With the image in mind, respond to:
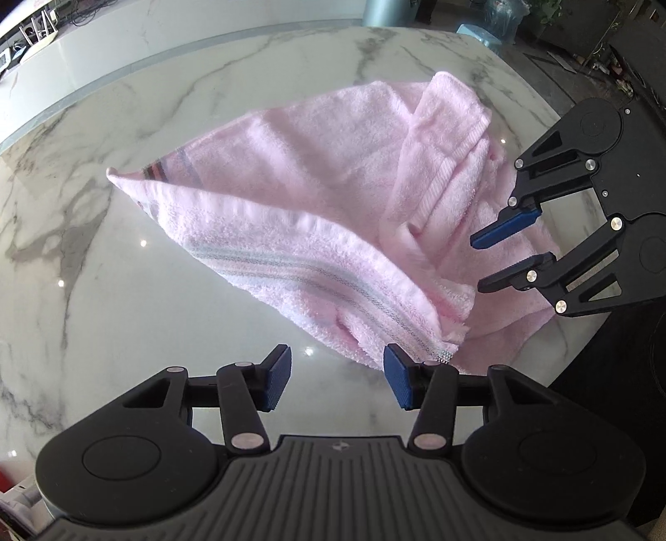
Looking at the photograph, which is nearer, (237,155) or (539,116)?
(237,155)

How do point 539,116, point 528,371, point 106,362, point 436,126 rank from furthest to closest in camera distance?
point 539,116 > point 436,126 > point 528,371 > point 106,362

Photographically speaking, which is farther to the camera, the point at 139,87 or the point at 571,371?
the point at 139,87

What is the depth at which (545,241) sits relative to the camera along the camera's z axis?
0.890ft

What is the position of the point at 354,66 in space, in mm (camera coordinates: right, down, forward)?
(18, -281, 326)

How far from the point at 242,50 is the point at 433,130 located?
0.922ft

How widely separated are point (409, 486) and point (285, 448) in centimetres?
2.7

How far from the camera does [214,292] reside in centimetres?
21.1

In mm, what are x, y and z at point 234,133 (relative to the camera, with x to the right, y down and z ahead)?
(-101, -145, 260)

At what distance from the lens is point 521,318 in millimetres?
242

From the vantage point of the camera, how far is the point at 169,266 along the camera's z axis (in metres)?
0.21

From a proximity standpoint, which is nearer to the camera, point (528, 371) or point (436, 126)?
point (528, 371)

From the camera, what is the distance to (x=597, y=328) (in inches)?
10.18

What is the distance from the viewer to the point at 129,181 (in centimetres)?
21.2

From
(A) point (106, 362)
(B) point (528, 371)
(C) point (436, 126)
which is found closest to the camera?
(A) point (106, 362)

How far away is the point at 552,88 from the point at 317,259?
2124 mm

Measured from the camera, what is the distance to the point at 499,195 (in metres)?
0.27

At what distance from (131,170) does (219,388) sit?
0.26 m

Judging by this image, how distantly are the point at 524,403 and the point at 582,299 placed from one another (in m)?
0.09

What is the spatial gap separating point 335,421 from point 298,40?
46.3cm

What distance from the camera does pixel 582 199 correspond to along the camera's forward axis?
0.33m

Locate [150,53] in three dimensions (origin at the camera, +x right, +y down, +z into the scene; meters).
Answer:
(-0.764, -0.935, 0.804)

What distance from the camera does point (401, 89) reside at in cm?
31.4
